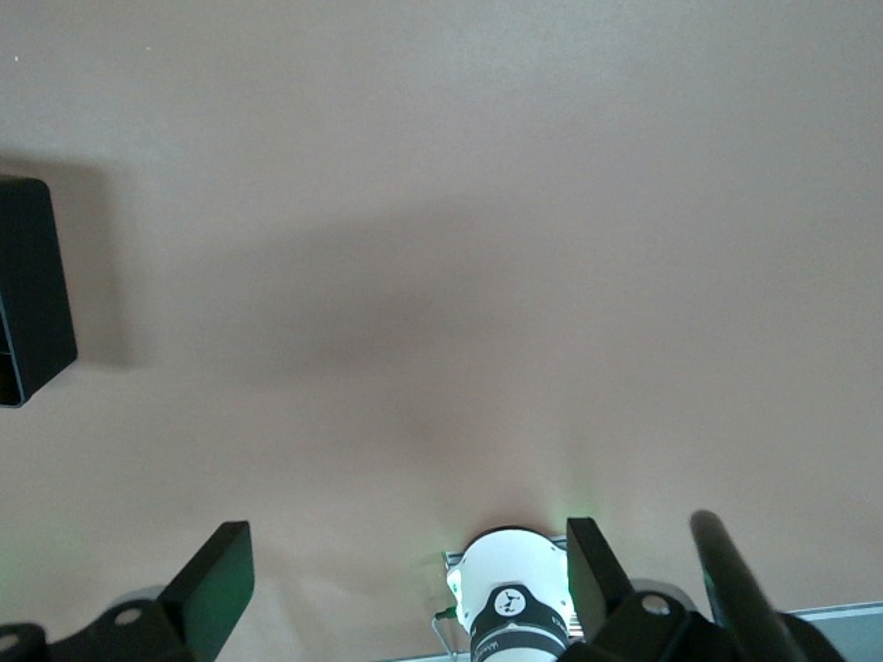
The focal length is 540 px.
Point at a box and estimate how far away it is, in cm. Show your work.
Position in the image: (31, 290)
Opposite edges: (39, 179), (39, 389)
Size in pixels = 389 - 179 = 210 px
Actual size ≈ 22.9 cm
Distance from the camera = focal length * actual size / size in pixels = 540 * 22.9 / 210 = 58.9 cm
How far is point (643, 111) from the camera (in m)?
0.535
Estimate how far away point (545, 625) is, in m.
0.618
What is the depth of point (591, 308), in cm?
61.6
